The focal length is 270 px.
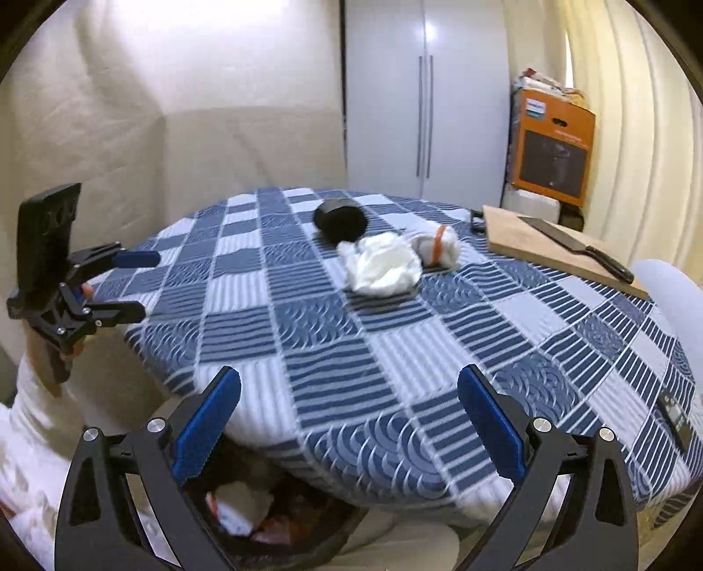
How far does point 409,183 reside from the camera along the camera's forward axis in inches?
60.50

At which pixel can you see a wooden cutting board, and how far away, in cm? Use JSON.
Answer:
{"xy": [527, 240], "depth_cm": 38.7}

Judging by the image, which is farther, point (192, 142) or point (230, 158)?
point (230, 158)

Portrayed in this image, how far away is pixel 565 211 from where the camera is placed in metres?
1.024

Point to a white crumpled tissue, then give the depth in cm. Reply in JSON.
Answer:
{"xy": [382, 266], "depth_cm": 26.2}

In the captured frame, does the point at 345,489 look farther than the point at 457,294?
No

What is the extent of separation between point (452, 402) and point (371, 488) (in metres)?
0.082

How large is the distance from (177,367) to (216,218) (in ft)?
1.396

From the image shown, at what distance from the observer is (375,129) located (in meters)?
1.423

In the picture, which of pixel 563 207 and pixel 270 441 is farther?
pixel 563 207

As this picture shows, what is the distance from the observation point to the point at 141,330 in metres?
0.233

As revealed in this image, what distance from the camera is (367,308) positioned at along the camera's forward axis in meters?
0.266

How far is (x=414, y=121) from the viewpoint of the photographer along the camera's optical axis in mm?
1313

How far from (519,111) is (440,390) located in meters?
1.440

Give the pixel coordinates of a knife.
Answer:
[576, 248]

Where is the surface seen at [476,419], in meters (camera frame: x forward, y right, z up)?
(0.089, 0.052, -0.049)

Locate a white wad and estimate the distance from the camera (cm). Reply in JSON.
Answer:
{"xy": [244, 505], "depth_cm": 24.9}

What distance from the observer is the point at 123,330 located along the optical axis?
0.239m

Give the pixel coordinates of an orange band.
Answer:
(438, 248)

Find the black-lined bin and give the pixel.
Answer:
[317, 543]

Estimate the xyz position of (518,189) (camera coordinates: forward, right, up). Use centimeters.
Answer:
(108.8, 88.0, 52.9)

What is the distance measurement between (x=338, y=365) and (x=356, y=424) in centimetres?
5.4

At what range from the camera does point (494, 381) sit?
0.183 metres
